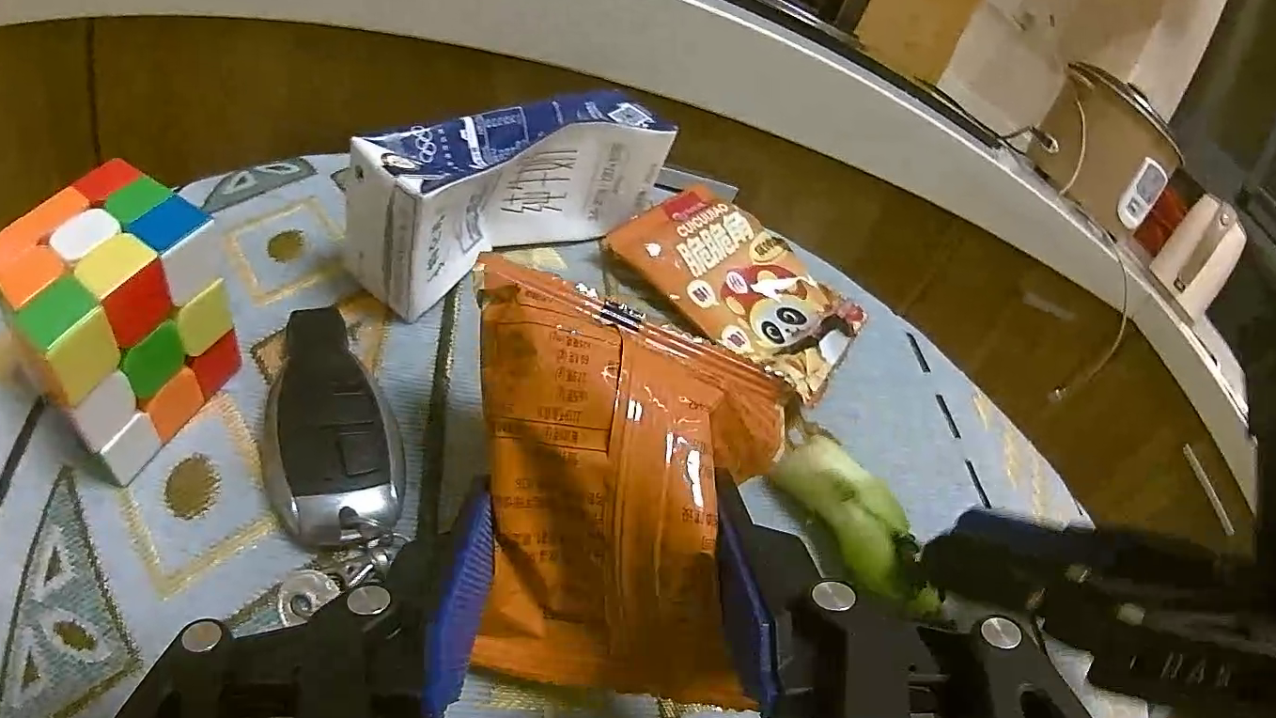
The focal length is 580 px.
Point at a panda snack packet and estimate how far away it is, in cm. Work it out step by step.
Pixel: (737, 298)
Edges: (645, 213), (838, 360)
Apparent span = √((838 − 645)² + (360 − 213)²) = 243 px
Actual span ≈ 10.3 cm
Distance = focal length × actual span ÷ apparent span = 580 × 10.3 ÷ 243 = 24.6 cm
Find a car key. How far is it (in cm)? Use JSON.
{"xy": [333, 429], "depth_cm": 13.5}
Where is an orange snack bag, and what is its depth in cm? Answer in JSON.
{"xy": [605, 476], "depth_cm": 10.4}
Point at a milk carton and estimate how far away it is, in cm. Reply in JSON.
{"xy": [511, 195], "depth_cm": 21.0}
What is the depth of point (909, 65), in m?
0.828
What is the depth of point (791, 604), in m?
0.077
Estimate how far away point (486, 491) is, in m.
0.112
